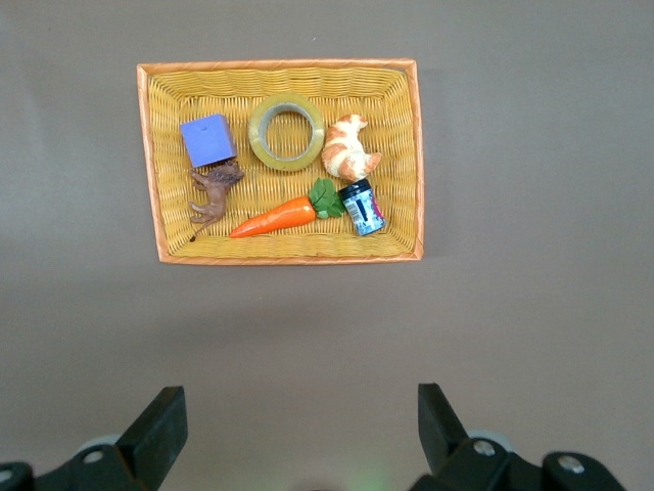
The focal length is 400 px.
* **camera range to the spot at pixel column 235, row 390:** 673mm
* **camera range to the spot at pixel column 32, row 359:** 666mm
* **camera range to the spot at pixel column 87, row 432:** 681mm
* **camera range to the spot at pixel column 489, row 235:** 643mm
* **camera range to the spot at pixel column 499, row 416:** 682mm
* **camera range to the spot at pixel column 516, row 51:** 608mm
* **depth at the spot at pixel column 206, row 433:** 683mm
